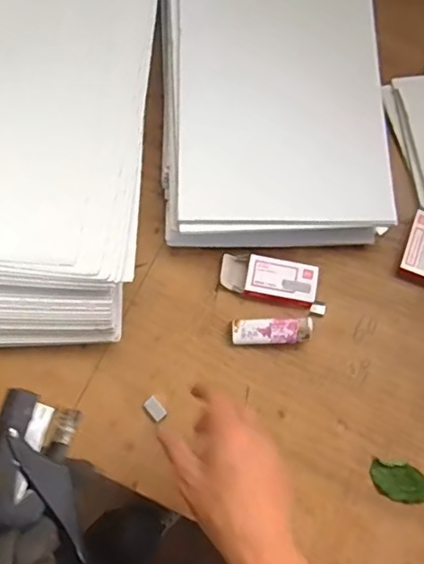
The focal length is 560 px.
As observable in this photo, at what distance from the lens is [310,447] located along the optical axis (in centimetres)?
50.4

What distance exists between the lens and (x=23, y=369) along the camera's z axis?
0.53m

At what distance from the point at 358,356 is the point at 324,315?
0.05 m

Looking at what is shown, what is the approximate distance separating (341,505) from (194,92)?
1.406 feet

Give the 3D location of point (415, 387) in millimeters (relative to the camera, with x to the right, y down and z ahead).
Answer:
(193, 100, 527)

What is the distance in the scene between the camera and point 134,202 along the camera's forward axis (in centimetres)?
51.3

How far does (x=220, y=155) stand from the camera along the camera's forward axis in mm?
568

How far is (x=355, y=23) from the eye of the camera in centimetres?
60.6

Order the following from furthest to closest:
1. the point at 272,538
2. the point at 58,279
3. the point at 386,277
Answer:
the point at 386,277, the point at 58,279, the point at 272,538

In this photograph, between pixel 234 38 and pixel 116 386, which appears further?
pixel 234 38

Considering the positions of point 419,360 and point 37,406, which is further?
point 419,360

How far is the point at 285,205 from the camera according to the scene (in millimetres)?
553

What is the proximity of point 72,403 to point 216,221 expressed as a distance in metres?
0.22

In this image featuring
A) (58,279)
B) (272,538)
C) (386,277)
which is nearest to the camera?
(272,538)

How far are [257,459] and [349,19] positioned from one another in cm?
47.9

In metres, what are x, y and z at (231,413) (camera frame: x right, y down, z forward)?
(0.015, 0.097, 0.408)

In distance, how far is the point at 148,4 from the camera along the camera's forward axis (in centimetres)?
58.5

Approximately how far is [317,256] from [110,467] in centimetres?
28.3

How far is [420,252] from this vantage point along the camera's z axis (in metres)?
0.56

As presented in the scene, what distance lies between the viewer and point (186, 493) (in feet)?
1.28

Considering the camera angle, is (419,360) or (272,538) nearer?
(272,538)

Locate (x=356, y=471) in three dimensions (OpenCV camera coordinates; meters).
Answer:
(0.130, 0.171, 0.500)

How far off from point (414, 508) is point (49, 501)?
1.034ft
